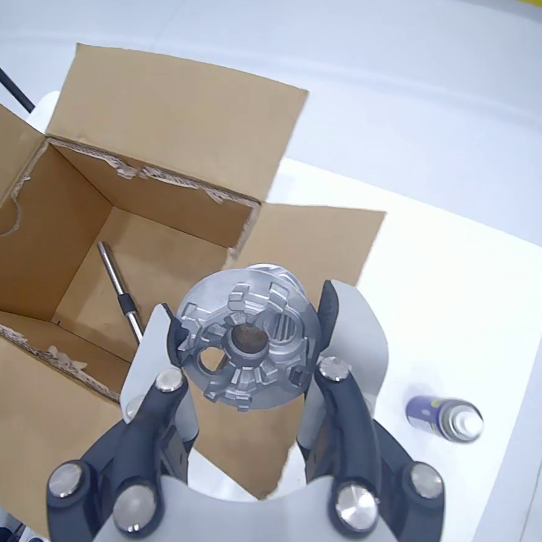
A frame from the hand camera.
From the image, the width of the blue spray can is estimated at 1.6 inches.
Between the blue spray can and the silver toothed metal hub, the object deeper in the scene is the blue spray can.
